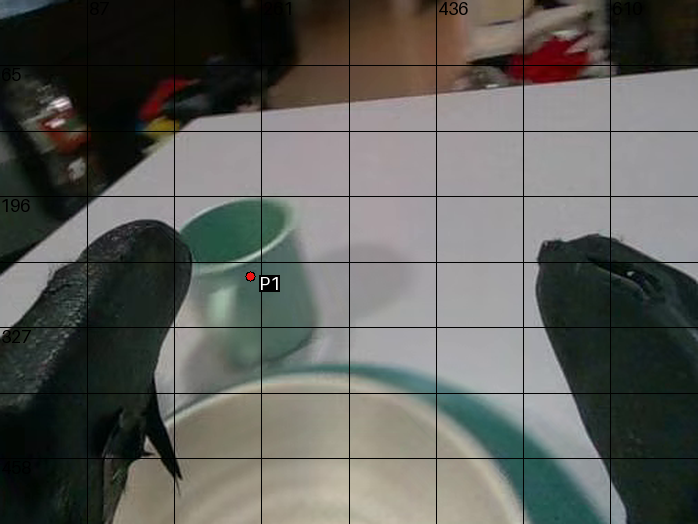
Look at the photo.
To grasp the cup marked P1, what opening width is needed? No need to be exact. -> Around 6 cm.
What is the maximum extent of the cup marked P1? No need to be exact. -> Around 10 cm.
